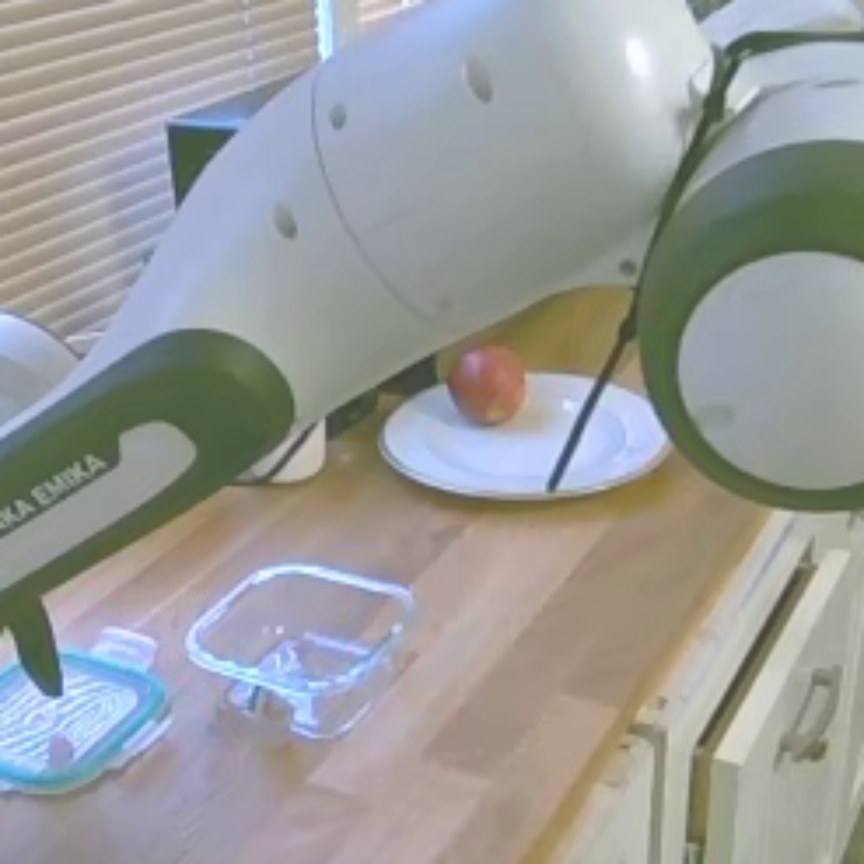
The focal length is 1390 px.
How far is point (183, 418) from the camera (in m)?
0.479
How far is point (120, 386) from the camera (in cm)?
47.9
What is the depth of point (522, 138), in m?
0.424
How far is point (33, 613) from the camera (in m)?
0.838
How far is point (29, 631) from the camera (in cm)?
83.8
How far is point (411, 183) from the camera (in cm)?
44.2
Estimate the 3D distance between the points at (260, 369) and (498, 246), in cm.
9.2
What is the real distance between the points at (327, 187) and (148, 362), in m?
0.085
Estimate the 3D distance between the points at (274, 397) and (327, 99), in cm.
10.2
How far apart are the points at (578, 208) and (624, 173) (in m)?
0.018
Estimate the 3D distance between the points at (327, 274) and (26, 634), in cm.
44.6
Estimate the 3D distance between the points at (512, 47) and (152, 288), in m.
0.151
